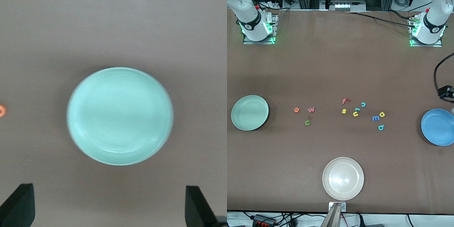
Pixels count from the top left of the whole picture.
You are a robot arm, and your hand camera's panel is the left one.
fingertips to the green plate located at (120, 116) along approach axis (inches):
13.7
